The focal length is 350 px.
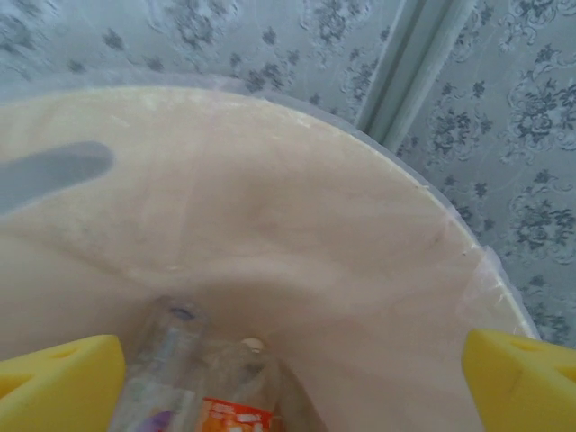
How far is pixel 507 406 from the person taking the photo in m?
0.076

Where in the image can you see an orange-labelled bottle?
(236,416)

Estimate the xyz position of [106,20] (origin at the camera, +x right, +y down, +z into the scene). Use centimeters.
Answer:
(-12.0, -12.9, 22.9)

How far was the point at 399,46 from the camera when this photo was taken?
0.328 m

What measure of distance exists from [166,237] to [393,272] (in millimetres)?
162

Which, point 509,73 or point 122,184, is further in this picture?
point 509,73

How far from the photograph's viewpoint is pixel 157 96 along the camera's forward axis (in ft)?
0.579

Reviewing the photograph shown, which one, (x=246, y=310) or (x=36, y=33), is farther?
(x=246, y=310)

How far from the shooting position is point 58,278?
0.220 m

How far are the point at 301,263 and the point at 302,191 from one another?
0.214ft

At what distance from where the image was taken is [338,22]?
296 mm

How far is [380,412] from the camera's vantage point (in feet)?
0.703

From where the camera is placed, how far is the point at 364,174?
18.0 centimetres

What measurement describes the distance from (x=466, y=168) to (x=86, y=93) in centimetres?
30.3

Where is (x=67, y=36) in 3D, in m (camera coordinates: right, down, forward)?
(-0.145, -0.118, 0.228)

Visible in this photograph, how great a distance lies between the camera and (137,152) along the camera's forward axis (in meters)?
0.198

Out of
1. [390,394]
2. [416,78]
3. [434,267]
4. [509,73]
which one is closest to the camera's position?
[434,267]

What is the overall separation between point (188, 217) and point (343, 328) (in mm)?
134
